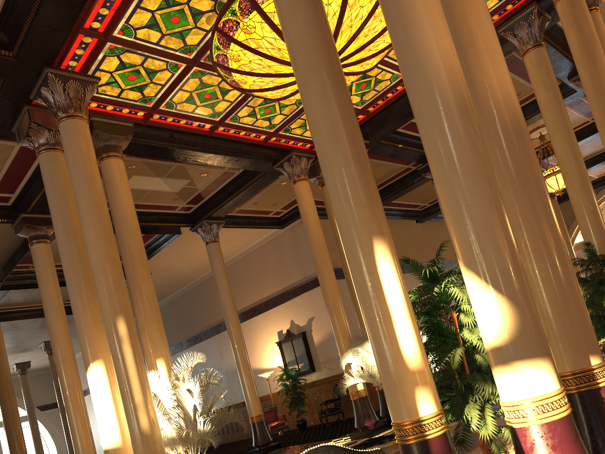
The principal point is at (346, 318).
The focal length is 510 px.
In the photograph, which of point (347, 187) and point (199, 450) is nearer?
point (347, 187)

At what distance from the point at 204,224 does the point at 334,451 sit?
37.6 ft

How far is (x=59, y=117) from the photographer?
253 inches

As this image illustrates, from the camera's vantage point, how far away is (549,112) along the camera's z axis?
26.0 ft

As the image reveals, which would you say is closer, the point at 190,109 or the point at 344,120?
the point at 344,120

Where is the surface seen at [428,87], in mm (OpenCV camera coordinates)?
(481, -1355, 3017)

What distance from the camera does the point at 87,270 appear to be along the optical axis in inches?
271

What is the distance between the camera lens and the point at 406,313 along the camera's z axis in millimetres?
3457

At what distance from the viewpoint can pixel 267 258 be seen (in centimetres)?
1681

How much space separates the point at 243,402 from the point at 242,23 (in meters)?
13.9

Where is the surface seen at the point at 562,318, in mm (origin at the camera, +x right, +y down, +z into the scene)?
(1483, 2, 3466)

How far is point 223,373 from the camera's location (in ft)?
62.8

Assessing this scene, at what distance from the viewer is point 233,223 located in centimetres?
1385

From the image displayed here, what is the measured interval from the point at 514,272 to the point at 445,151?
2.67ft

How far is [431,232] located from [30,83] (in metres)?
15.2

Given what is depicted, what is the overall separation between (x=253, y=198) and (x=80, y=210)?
6.94 meters

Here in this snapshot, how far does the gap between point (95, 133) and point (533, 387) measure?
724cm

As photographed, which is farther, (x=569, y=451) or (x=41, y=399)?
(x=41, y=399)

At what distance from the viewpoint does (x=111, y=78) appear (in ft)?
23.6

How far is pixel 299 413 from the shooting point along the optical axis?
15.1m

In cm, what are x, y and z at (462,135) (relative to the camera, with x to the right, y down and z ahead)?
(68, -105, 296)

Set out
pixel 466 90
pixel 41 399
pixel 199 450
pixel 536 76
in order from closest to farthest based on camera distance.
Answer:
pixel 466 90, pixel 199 450, pixel 536 76, pixel 41 399

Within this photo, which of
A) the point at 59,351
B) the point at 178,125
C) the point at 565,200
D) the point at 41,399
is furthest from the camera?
the point at 41,399
